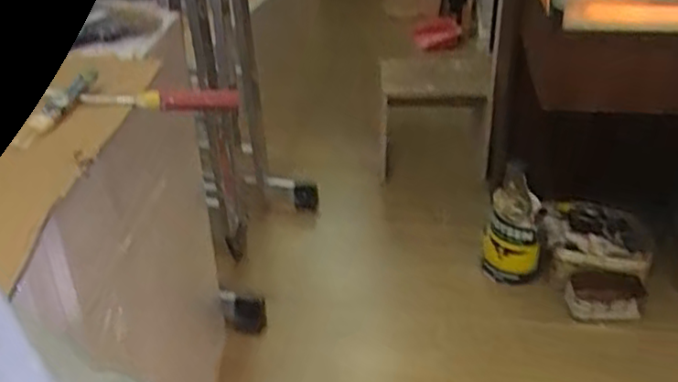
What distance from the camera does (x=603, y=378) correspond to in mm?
1535

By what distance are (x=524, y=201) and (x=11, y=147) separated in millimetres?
1222

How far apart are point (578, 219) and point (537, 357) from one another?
43.0 centimetres

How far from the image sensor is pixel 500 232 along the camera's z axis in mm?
1686

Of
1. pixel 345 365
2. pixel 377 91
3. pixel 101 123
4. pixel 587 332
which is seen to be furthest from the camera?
pixel 377 91

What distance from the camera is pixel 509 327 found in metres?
1.57

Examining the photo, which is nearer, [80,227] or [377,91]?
[80,227]

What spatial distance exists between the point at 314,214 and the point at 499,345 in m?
0.67

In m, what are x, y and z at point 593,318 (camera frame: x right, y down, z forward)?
(0.597, 0.299, 1.565)

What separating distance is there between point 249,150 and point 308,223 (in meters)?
0.28

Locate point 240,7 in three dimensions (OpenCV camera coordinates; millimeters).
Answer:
(-243, -450, 1653)

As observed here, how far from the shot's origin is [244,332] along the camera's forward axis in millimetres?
1555

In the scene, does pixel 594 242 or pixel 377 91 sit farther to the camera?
pixel 377 91

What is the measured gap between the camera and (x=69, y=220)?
0.83 m

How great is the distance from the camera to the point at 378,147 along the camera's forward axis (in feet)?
7.11

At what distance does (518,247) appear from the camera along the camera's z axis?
5.390 feet

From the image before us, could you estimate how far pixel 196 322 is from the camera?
1349 mm

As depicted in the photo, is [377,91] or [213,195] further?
[377,91]

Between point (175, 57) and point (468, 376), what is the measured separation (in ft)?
3.38

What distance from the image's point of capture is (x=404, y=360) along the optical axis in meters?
1.81

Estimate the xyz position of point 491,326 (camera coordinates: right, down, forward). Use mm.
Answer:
(371, 328, 1620)

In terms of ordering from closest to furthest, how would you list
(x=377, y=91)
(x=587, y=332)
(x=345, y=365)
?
(x=587, y=332) < (x=345, y=365) < (x=377, y=91)

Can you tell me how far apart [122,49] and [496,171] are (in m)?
1.12
